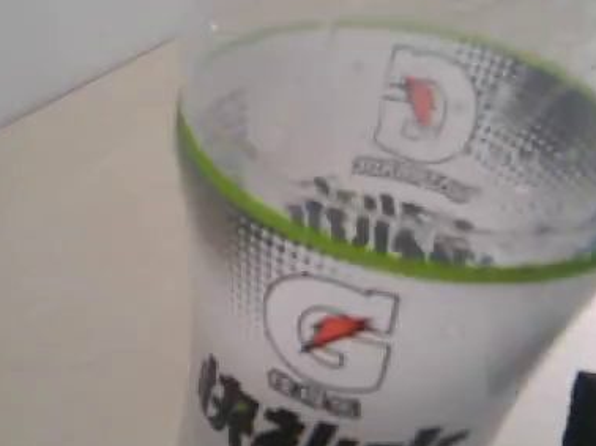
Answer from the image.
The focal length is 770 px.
| which nearer the surface at <551, 306> vs the surface at <22, 40> | the surface at <551, 306> |
| which nearer the surface at <234, 303> vs the surface at <19, 93> | the surface at <234, 303> |
| which nearer the surface at <74, 111> vs the surface at <26, 275> | the surface at <26, 275> |
